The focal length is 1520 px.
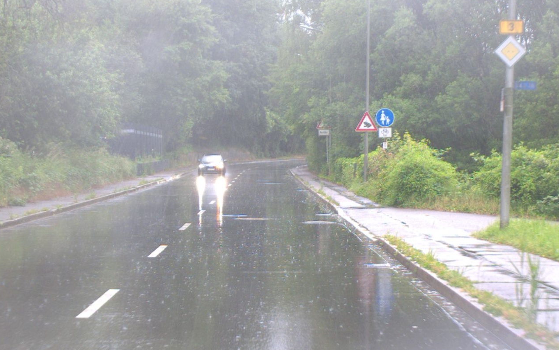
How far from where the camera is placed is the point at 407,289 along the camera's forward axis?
48.7m

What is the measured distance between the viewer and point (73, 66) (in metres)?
58.1

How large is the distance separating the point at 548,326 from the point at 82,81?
46468mm

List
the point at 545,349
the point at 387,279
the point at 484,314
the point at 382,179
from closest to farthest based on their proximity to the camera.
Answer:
1. the point at 545,349
2. the point at 484,314
3. the point at 387,279
4. the point at 382,179

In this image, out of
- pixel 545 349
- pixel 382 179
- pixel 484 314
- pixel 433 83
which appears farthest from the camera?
pixel 433 83

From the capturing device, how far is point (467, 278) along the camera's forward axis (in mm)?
17233

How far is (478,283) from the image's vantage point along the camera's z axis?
16.7m

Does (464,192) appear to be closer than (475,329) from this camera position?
No

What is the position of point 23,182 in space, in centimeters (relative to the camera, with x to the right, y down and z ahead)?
(-729, 21, 4321)

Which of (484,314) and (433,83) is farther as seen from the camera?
(433,83)

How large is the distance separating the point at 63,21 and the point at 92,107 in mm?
4491

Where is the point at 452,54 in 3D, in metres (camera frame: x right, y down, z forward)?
(8.05, -5.57, 70.81)

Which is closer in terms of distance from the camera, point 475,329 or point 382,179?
point 475,329

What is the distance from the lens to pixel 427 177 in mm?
41902

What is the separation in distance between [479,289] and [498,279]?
143cm

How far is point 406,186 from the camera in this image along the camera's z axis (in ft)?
140

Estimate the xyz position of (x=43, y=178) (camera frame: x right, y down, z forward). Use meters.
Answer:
(-7.09, 0.09, 45.58)

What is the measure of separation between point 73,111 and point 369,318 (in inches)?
544

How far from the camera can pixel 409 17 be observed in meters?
72.5

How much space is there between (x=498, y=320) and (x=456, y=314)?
3.64 meters

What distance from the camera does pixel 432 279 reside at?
19.3m

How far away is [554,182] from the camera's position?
40.4m

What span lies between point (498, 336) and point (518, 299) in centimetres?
130
